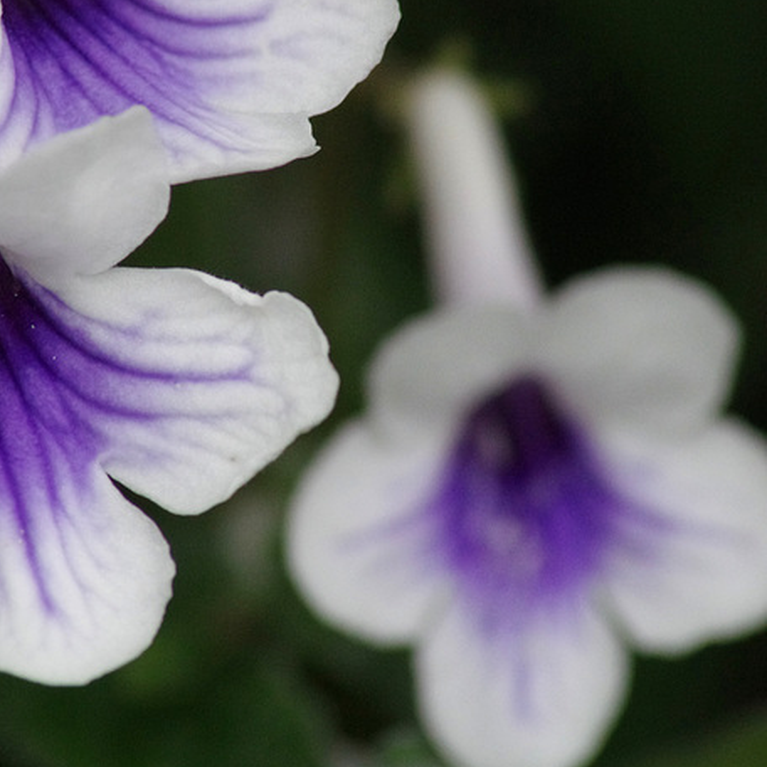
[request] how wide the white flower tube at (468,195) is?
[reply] 5 mm
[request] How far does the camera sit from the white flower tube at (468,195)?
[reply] 125 mm
